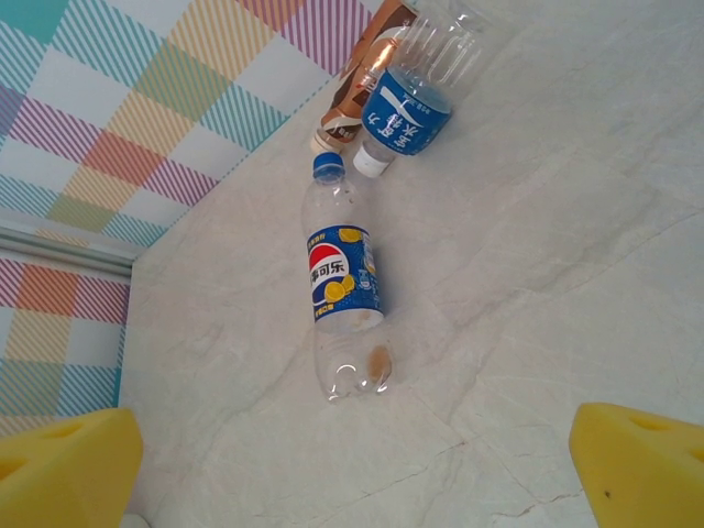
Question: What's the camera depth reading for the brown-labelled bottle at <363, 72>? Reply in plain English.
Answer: The brown-labelled bottle at <363, 72> lies at roughly 394 millimetres from the camera.

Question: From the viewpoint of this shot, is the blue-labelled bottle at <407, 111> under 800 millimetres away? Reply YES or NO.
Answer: YES.

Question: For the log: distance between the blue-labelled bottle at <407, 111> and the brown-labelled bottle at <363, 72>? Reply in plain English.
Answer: As the crow flies, the blue-labelled bottle at <407, 111> to the brown-labelled bottle at <363, 72> is 78 millimetres.

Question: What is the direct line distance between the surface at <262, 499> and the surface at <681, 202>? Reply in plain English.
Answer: distance from the surface at <262, 499> to the surface at <681, 202> is roughly 422 millimetres

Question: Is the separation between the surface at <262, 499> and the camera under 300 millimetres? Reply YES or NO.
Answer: NO.

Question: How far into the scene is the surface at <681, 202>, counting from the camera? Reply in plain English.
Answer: The surface at <681, 202> sits 245 millimetres from the camera.

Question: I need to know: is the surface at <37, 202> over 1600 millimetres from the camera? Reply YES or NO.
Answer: NO.

